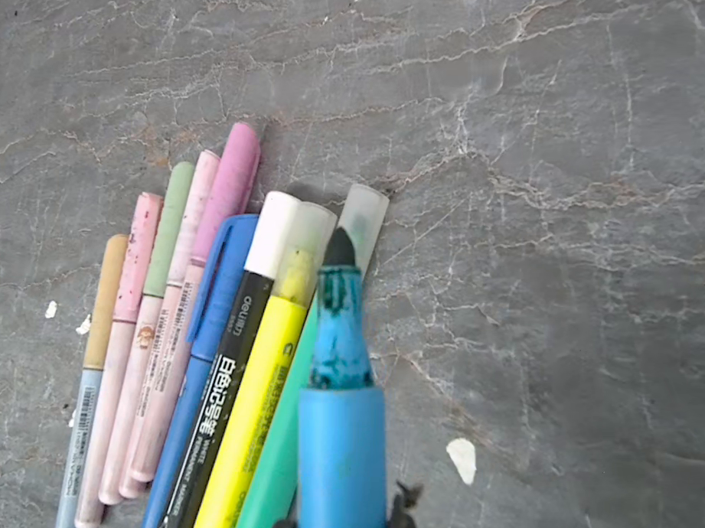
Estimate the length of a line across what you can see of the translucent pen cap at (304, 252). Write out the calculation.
Real span ≈ 3.5 cm
Opposite edges: (289, 300), (320, 205)
Span in the image = √((320 − 289)² + (300 − 205)²) = 100 px
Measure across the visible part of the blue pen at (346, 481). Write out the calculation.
Real span ≈ 1.4 cm
Opposite edges: (299, 481), (386, 481)
Span in the image = 386 − 299 = 87 px
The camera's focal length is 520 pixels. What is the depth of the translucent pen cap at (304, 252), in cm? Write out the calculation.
Distance from the camera = focal length × real span ÷ span in the image = 520 × 3.5 ÷ 100 = 18.2 cm
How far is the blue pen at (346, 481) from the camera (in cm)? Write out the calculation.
Distance from the camera = focal length × real span ÷ span in the image = 520 × 1.4 ÷ 87 = 8.4 cm
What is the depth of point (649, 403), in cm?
14.1
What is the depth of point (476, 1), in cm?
20.1
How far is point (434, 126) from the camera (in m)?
0.195
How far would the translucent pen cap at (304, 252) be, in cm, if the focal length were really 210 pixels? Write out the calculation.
Distance from the camera = focal length × real span ÷ span in the image = 210 × 3.5 ÷ 100 = 7.3 cm
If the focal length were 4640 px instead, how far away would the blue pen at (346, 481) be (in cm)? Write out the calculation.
Distance from the camera = focal length × real span ÷ span in the image = 4640 × 1.4 ÷ 87 = 74.7 cm
